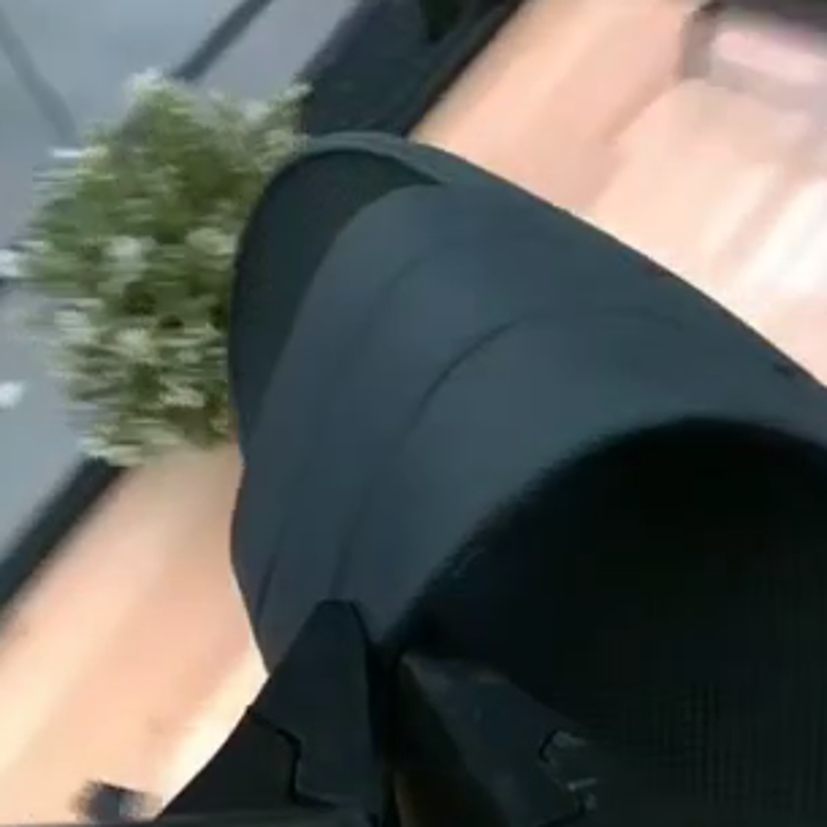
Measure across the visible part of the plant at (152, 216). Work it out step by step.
Actual size ≈ 17.0 cm
Endpoints: (97, 455), (183, 85)
Apparent size = sqrt((183 - 97)^2 + (455 - 85)^2) = 380 px
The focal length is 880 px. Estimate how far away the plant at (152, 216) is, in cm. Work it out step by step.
Distance = focal length * actual size / apparent size = 880 * 17.0 / 380 = 39.4 cm
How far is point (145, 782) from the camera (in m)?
0.475
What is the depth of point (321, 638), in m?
0.094
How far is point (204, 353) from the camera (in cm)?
36.4
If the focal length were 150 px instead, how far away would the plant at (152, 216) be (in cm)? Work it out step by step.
Distance = focal length * actual size / apparent size = 150 * 17.0 / 380 = 6.7 cm
